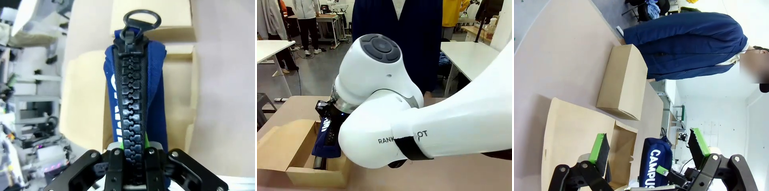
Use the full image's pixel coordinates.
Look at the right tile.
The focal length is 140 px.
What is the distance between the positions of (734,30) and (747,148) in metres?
2.991

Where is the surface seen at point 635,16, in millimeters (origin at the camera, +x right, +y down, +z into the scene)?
(-102, -1406, 2248)

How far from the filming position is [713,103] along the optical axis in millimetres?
3156

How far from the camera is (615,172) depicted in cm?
52.0

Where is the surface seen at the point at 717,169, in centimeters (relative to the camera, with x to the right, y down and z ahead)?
(5.4, 5.1, 8.4)

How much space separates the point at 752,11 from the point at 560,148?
2813mm

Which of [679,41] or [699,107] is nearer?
[679,41]

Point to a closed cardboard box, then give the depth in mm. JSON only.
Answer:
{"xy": [623, 82], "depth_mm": 437}

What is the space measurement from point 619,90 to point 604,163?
0.332m

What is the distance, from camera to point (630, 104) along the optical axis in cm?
48.1

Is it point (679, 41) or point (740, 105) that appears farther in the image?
point (740, 105)

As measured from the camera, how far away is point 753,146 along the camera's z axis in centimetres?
222.8

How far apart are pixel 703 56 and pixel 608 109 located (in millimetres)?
527

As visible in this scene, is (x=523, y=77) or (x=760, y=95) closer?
(x=523, y=77)

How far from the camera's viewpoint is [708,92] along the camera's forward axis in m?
3.132

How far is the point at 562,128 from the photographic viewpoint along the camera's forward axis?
0.851 feet

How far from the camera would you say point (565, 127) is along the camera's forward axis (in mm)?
265

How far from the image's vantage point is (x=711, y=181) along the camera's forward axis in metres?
0.073
